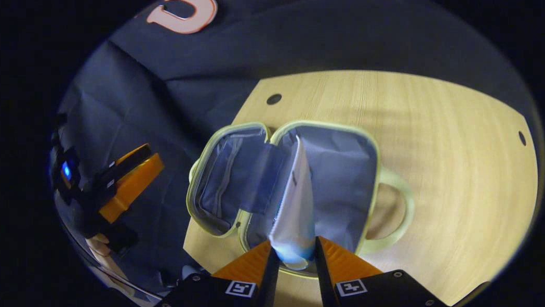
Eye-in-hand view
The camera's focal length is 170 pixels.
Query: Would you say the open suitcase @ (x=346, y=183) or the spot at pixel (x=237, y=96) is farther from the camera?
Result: the spot at pixel (x=237, y=96)
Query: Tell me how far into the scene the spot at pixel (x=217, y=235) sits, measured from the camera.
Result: 0.302m
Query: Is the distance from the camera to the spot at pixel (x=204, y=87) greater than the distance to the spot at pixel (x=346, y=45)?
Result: yes
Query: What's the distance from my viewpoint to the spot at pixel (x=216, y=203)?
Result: 0.403m
